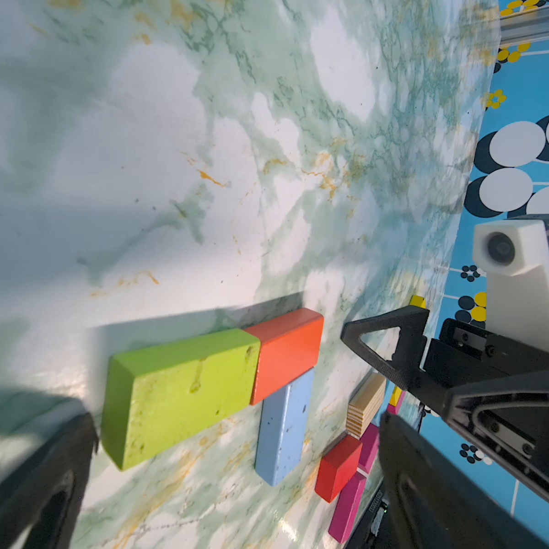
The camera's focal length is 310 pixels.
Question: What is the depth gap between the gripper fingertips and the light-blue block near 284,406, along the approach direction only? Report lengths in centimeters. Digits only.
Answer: 5.1

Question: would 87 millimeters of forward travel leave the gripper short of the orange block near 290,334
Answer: No

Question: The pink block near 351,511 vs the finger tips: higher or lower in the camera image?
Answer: Lower

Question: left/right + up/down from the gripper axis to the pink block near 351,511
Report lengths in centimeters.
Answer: right 12.6; down 27.7

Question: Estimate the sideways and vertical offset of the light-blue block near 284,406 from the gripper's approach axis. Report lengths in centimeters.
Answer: right 2.9; down 5.3

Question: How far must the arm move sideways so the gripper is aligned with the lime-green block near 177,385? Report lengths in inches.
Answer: left 0.7

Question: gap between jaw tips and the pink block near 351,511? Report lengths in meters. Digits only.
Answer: 0.324

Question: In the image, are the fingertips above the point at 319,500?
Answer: Yes

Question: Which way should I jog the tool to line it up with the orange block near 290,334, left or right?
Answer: right

